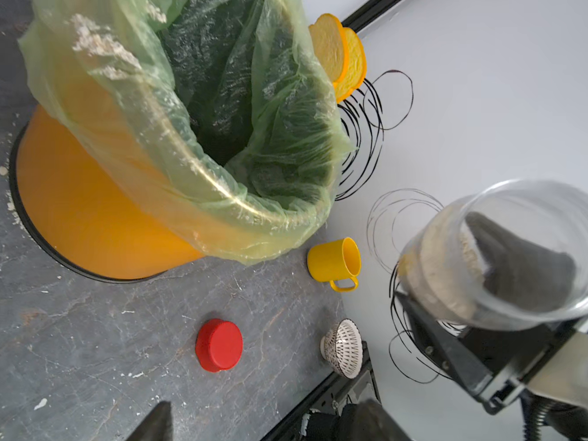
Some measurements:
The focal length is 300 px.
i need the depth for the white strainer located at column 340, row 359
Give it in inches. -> 25.2 inches
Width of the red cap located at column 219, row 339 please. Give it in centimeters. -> 7.1 centimeters
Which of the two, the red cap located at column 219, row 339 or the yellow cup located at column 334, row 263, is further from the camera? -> the yellow cup
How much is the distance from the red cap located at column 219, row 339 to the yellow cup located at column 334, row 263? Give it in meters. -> 0.302 meters
